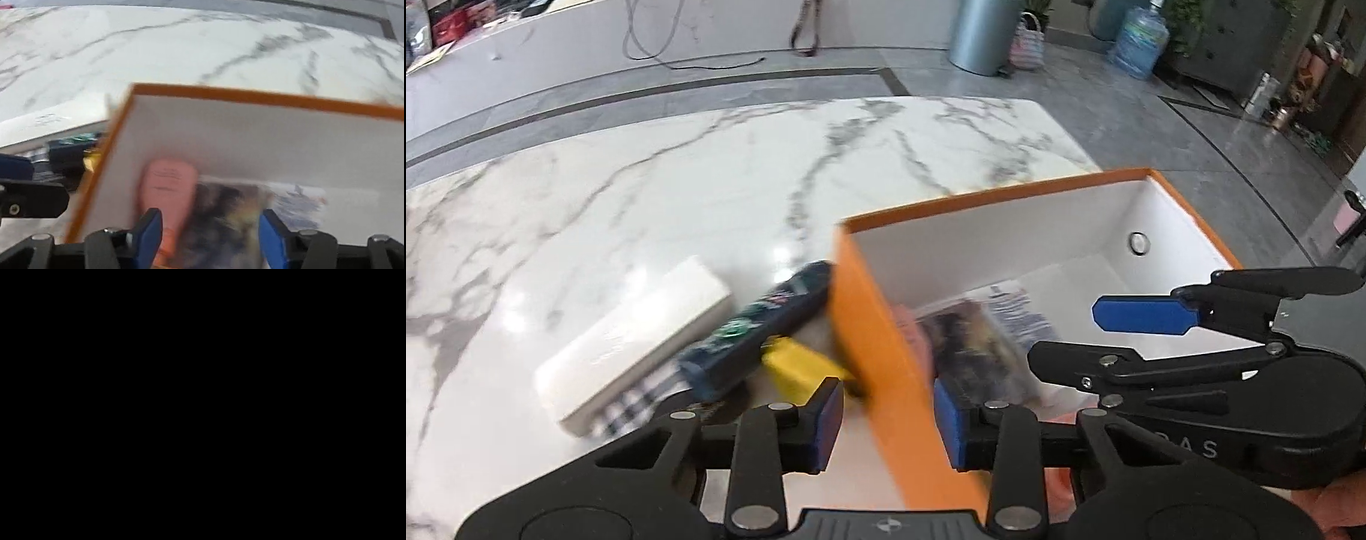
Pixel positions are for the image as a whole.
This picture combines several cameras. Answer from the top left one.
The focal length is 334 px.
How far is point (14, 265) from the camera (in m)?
0.07
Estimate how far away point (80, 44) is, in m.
0.50
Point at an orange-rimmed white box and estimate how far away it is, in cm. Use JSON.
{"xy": [306, 101], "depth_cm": 23.0}
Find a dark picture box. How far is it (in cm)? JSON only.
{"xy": [224, 234], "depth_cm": 25.9}
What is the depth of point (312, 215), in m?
0.28
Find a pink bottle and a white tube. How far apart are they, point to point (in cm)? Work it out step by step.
Pink bottle: pixel (168, 185), depth ~ 27.0 cm
White tube: pixel (299, 198), depth ~ 29.4 cm
Offset across the image ~ 11.6 cm
Depth offset = 29.4 - 27.0 = 2.4 cm
Distance = sqrt(offset across the image**2 + depth offset**2) = sqrt(11.6**2 + 2.4**2) = 11.8 cm
